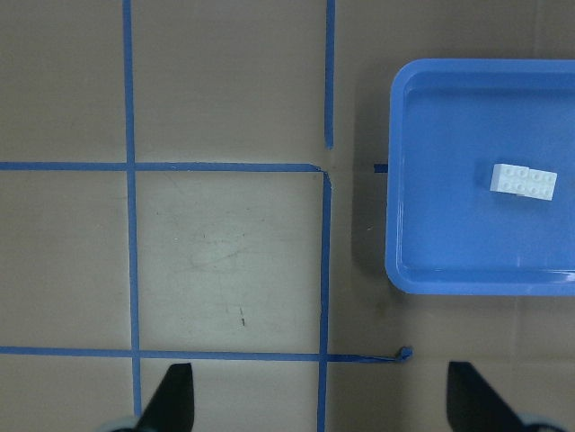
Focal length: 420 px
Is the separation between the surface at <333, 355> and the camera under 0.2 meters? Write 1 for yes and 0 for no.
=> 0
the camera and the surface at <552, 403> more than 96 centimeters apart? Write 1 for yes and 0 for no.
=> 0
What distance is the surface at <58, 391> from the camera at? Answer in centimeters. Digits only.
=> 54.6
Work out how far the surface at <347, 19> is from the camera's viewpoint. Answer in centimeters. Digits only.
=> 48.8
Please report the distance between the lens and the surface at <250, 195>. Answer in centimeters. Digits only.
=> 51.3
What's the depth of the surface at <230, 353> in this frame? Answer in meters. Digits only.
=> 0.534
